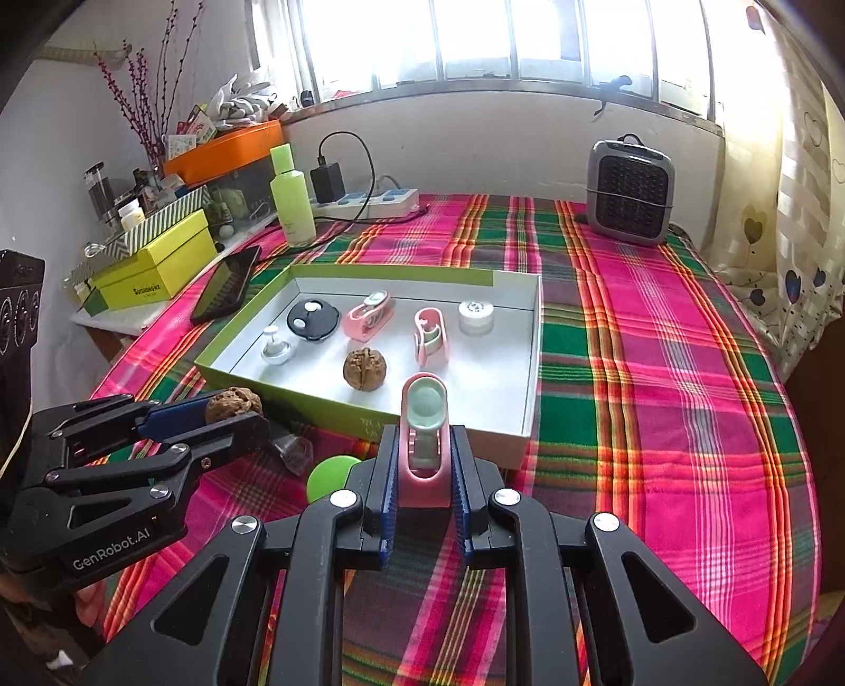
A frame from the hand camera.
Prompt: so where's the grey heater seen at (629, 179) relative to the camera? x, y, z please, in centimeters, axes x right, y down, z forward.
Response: 25.6, -21.3, 29.3

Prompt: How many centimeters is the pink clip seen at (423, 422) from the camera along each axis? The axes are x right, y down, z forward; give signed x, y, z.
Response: 0.1, 2.4, 11.3

